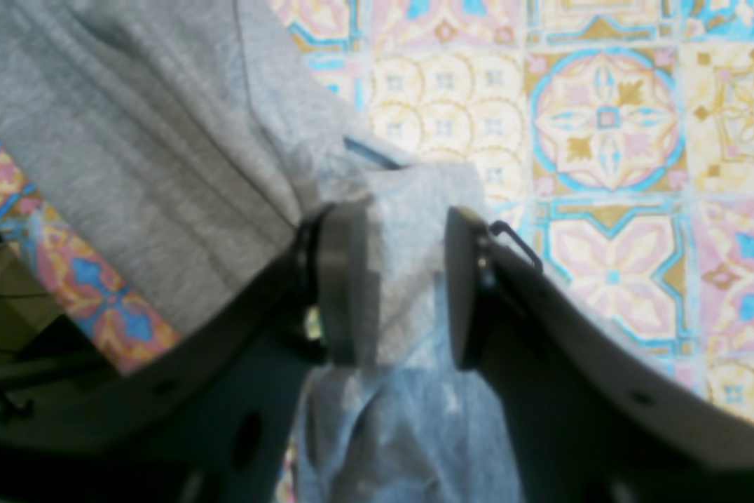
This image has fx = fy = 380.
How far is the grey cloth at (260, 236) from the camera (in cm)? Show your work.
Physical size ≈ 14.5 cm
Opposite edges: (165, 317), (377, 139)
Size in the image = √((377 - 165)² + (317 - 139)²) = 277 px
Distance from the camera = focal length · physical size / size in the image = 380 · 14.5 / 277 = 19.9 cm
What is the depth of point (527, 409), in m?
0.077
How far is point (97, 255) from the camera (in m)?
0.206
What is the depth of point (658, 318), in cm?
20.1
